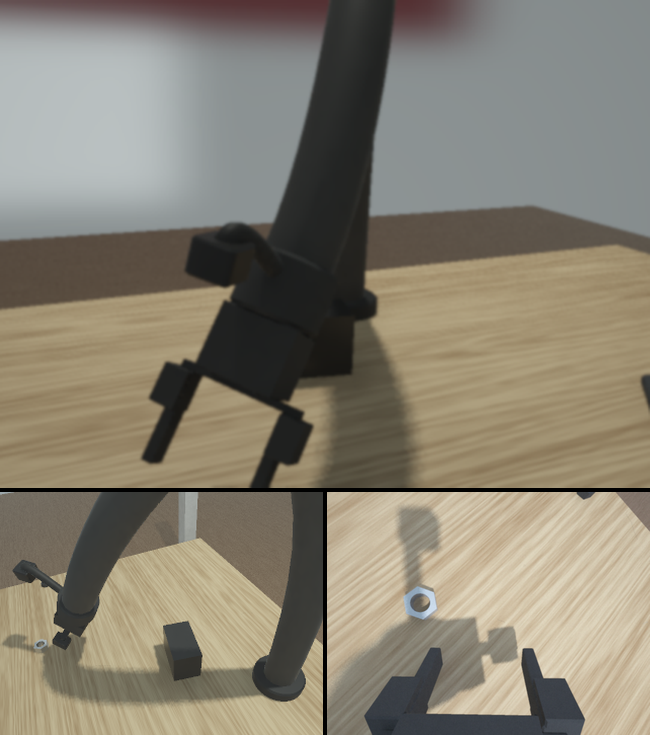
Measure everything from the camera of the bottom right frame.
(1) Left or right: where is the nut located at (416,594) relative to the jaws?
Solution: left
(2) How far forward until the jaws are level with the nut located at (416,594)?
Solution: 2.3 centimeters
